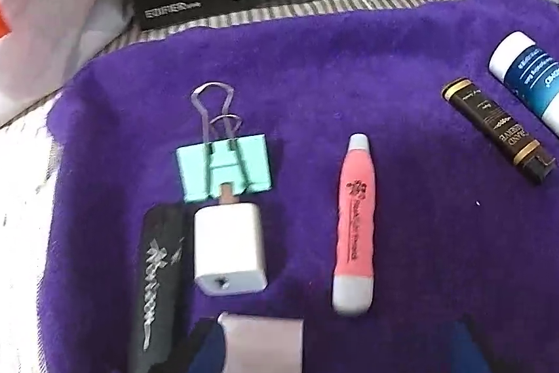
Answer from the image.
(1) Tell me how wide the white cube-shaped charger at (227, 230) is.
Solution: 1.1 in.
(2) Which is farther away in this picture, the purple terry towel or the white cube-shaped charger at (227, 230)?
Solution: The purple terry towel.
